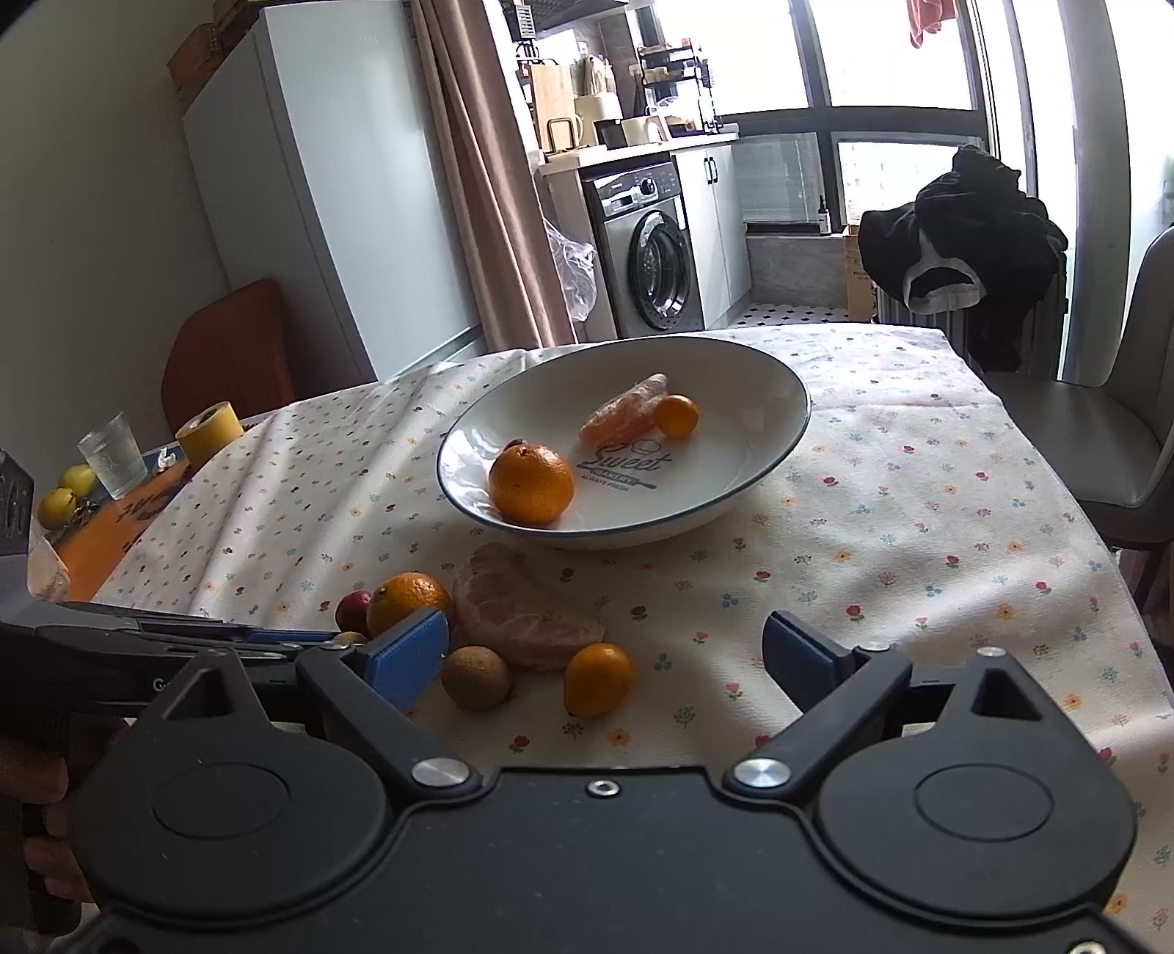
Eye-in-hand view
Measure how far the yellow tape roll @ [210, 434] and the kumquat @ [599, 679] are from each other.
approx. 539 millimeters

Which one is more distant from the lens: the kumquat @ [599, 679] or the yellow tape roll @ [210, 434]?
the yellow tape roll

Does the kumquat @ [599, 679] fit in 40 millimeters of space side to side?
yes

